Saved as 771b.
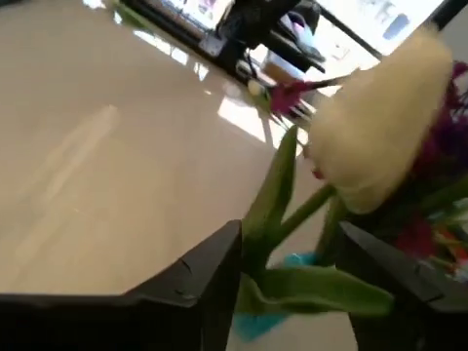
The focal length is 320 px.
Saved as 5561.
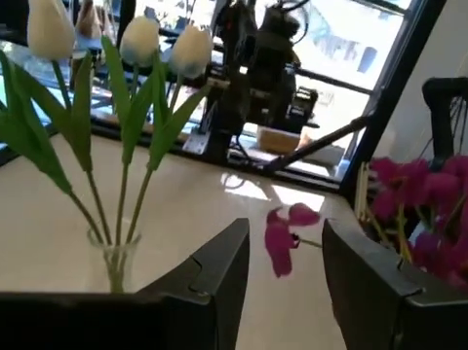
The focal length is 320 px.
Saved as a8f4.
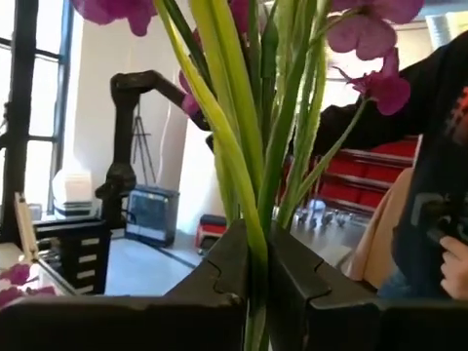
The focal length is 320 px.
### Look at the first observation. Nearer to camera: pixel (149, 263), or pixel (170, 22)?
Weighing pixel (149, 263) against pixel (170, 22) for camera distance, the nearer is pixel (149, 263).

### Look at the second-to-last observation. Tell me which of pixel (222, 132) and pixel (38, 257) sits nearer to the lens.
Between pixel (222, 132) and pixel (38, 257), the one closer to the camera is pixel (38, 257).

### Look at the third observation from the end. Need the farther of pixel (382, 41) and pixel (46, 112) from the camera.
Looking at pixel (382, 41) and pixel (46, 112), the one further back is pixel (382, 41).

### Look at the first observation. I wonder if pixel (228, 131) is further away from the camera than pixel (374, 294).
yes

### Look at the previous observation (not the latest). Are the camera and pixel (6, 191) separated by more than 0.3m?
yes

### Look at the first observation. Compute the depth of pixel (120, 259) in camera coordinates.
The camera sees pixel (120, 259) at a depth of 0.374m.

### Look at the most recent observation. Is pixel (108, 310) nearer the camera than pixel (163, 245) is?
yes

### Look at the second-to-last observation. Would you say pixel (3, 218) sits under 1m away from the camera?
yes

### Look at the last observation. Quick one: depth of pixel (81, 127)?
The range from the camera to pixel (81, 127) is 3.155m.

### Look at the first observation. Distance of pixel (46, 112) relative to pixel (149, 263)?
The estimated distance from pixel (46, 112) to pixel (149, 263) is 0.255m.

